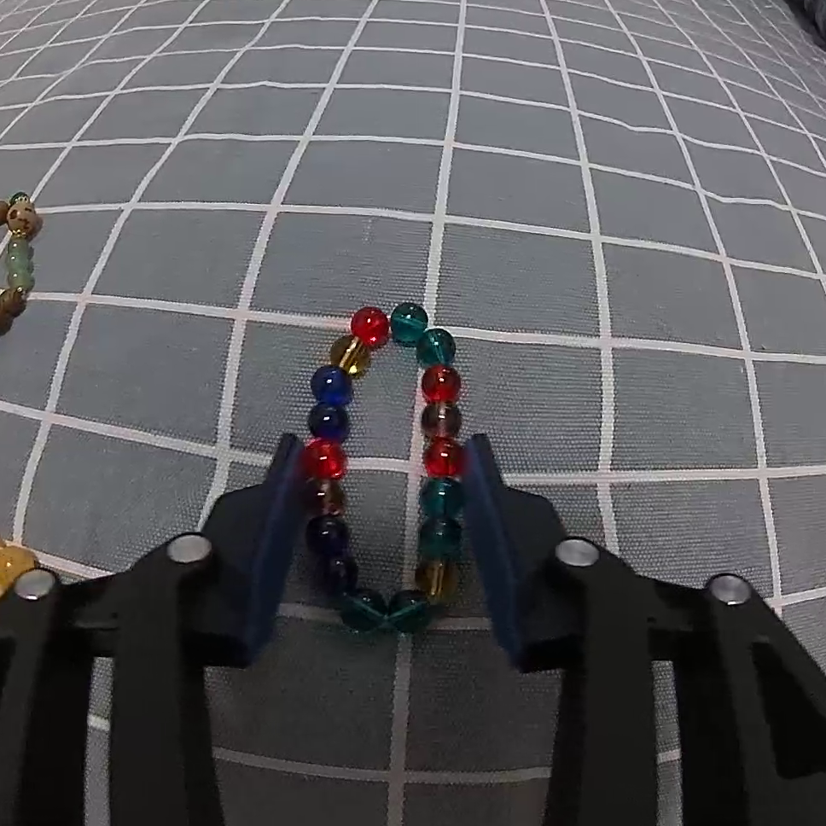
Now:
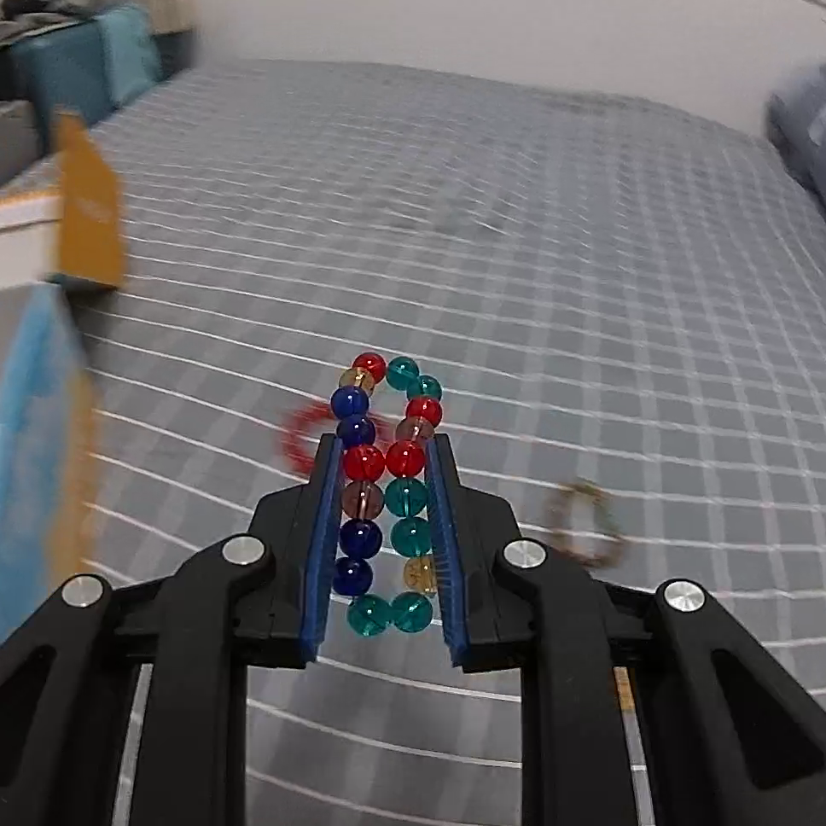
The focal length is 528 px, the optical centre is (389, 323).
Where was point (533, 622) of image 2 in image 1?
on the gripper
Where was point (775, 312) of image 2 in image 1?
out of view
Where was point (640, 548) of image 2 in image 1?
[54, 319]
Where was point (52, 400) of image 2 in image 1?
out of view
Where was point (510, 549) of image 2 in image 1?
on the gripper
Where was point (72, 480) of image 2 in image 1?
out of view
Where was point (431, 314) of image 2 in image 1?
[13, 39]
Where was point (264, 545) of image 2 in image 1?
on the gripper
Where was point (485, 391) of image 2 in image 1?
out of view
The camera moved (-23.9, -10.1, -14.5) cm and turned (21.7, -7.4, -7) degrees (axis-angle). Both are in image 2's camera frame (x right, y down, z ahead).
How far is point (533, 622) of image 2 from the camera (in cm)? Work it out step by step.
Same point in image 1: it moves with the camera, so can't triangulate
Depth ≈ 6.5 cm
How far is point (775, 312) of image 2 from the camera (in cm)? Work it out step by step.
Same point in image 1: out of view, so can't triangulate
Depth ≈ 51.5 cm
